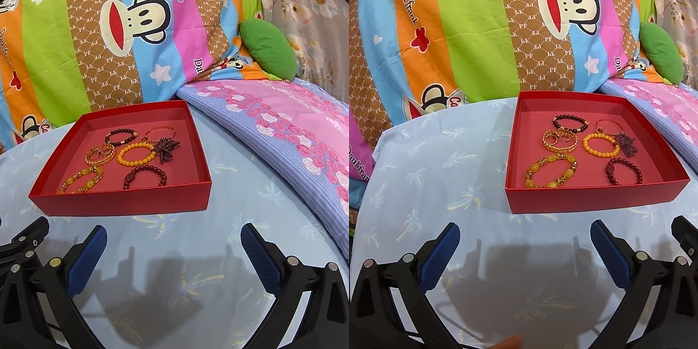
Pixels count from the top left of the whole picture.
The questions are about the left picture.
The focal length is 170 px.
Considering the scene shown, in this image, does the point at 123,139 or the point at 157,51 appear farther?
the point at 157,51

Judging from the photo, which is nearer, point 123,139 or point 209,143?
point 209,143

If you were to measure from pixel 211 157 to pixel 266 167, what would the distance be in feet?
0.31

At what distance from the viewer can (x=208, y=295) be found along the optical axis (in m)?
0.13

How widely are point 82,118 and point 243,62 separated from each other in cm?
61.8

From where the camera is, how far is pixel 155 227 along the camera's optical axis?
0.18 metres

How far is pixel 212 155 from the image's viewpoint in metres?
0.27

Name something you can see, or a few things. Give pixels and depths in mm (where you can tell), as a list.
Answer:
- red tray [125, 205]: 179 mm
- green cushion [267, 48]

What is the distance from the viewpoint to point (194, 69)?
1.385 ft

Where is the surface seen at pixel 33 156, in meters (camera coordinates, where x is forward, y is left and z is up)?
(0.322, 0.376, 0.053)

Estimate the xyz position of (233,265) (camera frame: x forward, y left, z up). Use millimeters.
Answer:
(146, -61, -94)

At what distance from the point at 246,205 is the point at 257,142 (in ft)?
0.37

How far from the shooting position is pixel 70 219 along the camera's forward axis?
0.19 meters

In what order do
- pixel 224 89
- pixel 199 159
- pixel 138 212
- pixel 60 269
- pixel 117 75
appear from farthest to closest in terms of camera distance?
pixel 224 89 > pixel 117 75 > pixel 199 159 > pixel 138 212 > pixel 60 269

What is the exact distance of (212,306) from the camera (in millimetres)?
118

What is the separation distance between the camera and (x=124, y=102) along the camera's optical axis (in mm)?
391

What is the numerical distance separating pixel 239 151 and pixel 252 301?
234mm

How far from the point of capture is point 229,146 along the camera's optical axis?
0.28 meters
